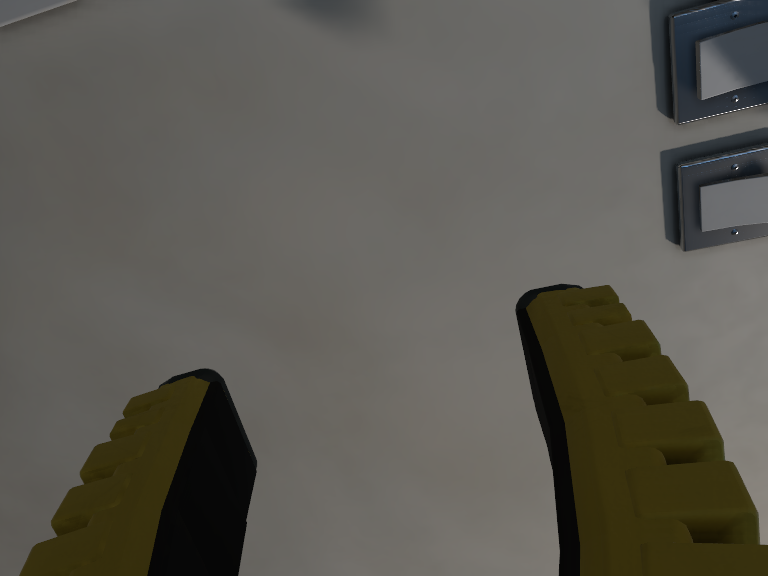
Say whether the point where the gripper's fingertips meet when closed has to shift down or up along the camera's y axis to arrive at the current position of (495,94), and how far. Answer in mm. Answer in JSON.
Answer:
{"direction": "up", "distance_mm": 180}

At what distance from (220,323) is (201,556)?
0.58 meters

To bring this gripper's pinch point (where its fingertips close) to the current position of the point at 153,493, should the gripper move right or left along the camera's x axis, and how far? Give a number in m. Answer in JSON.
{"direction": "left", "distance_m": 0.036}

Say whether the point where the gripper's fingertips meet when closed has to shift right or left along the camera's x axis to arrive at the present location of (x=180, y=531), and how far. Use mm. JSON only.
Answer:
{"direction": "left", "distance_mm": 30}

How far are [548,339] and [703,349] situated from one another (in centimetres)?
59.5

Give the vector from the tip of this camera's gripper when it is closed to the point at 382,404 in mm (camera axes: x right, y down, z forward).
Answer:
(-1, 107, 571)

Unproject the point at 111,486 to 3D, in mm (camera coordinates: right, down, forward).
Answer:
(-45, 33, 104)

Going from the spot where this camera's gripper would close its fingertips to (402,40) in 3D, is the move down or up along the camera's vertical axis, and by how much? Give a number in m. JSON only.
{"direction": "up", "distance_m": 0.217}

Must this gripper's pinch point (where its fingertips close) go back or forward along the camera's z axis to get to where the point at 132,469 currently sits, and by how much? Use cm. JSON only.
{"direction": "back", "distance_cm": 3.0}

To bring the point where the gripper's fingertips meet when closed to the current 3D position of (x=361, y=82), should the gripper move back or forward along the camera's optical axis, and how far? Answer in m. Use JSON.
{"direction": "forward", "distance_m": 0.376}

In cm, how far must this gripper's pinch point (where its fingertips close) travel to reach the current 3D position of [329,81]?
42.6

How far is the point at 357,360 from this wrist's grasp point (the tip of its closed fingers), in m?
0.54

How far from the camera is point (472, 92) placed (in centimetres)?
51.1

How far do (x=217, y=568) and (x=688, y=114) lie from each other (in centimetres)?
50.7

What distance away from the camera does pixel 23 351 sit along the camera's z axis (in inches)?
28.01

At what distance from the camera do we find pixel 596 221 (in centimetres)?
56.5

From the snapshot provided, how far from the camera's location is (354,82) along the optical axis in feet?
1.69

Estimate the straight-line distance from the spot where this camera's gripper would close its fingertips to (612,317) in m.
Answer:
0.05

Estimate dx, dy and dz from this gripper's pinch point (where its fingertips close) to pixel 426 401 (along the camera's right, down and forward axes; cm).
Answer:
(4.8, 10.2, 56.3)

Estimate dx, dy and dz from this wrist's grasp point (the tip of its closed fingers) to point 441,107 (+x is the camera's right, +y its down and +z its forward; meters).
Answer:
(0.048, -0.172, 0.382)
